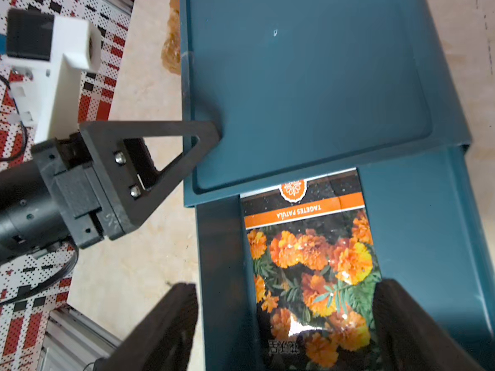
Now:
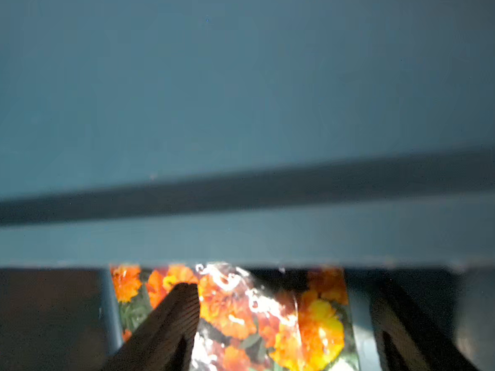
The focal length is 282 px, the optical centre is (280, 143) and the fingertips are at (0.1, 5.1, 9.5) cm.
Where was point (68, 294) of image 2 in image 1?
[227, 258]
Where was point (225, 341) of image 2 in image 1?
[311, 273]
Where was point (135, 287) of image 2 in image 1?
[263, 249]
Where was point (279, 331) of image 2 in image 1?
[339, 261]
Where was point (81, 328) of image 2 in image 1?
[230, 277]
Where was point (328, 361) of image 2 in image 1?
[365, 275]
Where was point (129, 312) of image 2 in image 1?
[259, 264]
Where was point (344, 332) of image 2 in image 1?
[372, 260]
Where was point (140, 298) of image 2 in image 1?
[265, 255]
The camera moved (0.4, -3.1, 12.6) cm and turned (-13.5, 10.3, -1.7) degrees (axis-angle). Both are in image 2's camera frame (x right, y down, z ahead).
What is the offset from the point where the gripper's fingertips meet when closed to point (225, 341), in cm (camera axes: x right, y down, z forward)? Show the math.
Same point in image 1: (311, 273)
Lens distortion: small
With the camera's turn undone = (311, 273) rotated by (13.5, -10.3, 1.7) degrees = (257, 199)
Shift in y = 199 - 341 = -142 px
Pixels from centre = 199 - 143 = 56 px
Depth = (focal length * move down - pixels from centre * move ahead) / shift = (282 * (-3.1) - 56 * 12.6) / (-142) = (-874.2 - 705.6) / (-142) = -1579.8 / (-142) = 11.1 cm
Right of the camera ~ -2.2 cm
Down from the camera ~ 7.3 cm
Offset = (right, down, depth) - fingertips = (-2.2, 7.3, 11.1) - (0.1, 5.1, 9.5) = (-2.3, 2.2, 1.6) cm
Would the fingertips close on that exact spot? no
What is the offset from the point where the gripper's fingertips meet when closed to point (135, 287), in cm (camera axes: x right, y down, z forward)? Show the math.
Same point in image 1: (263, 249)
Lens distortion: small
With the camera's turn undone = (263, 249) rotated by (13.5, -10.3, 1.7) degrees = (211, 179)
Shift in y = 179 - 287 = -108 px
Pixels from centre = 179 - 143 = 36 px
Depth = (focal length * move down - pixels from centre * move ahead) / shift = (282 * (-3.1) - 36 * 12.6) / (-108) = (-874.2 - 453.6) / (-108) = -1327.8 / (-108) = 12.3 cm
Right of the camera ~ -6.4 cm
Down from the camera ~ 5.9 cm
Offset = (right, down, depth) - fingertips = (-6.4, 5.9, 12.3) - (0.1, 5.1, 9.5) = (-6.5, 0.8, 2.8) cm
Would the fingertips close on that exact spot? no
